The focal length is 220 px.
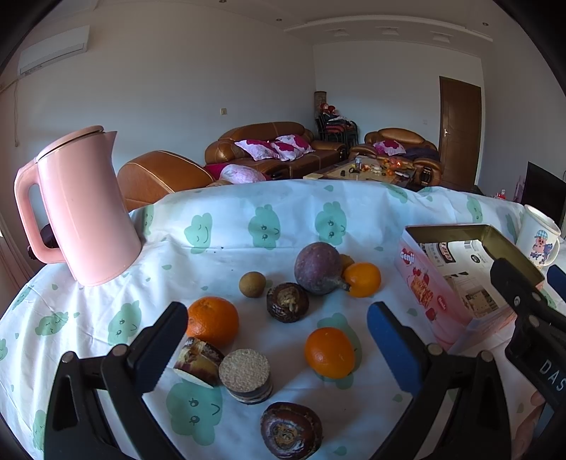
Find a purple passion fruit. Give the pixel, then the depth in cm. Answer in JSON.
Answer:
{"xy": [318, 268], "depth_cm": 18.8}

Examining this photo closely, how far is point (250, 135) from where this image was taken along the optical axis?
2.535 meters

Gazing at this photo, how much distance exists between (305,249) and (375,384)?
0.134 metres

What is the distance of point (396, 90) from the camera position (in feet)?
9.399

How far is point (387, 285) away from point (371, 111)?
4.432 meters

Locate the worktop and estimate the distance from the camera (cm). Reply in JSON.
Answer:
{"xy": [226, 269], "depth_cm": 25.6}

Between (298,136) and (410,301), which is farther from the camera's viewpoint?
(298,136)

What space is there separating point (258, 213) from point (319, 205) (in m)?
0.086

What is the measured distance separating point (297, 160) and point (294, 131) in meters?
1.018

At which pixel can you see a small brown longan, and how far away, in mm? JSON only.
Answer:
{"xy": [252, 284], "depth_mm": 207}

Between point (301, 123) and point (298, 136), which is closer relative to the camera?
point (298, 136)

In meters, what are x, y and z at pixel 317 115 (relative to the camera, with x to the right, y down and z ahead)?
(0.828, -2.553, 3.767)

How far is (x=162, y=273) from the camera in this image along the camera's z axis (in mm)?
237

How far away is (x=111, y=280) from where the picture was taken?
244 mm

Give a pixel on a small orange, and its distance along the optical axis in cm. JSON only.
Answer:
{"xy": [330, 353], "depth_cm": 12.9}

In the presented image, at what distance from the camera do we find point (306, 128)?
12.257ft

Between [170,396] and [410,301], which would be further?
[410,301]

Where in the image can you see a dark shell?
(291, 430)

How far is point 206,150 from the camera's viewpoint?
2397 mm

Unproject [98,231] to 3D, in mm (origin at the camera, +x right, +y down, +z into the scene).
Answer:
(-245, -14, 223)

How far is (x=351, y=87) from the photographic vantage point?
3.327 metres

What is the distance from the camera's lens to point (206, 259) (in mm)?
274

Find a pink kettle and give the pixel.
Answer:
[83,209]
